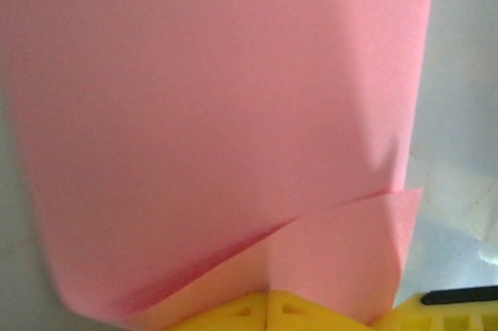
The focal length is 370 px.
Query: How far left/right must the TCP travel to sit in line with the pink paper at (x=207, y=97)?
Result: I'd say 0.011 m left.
Query: how far up or down should you move the gripper, in its own frame, to line up on the pink paper at (x=207, y=97)?
Result: A correction of 0.055 m up.
Query: i need the depth for the pink paper at (x=207, y=97)
Result: Somewhere near 0.068 m.
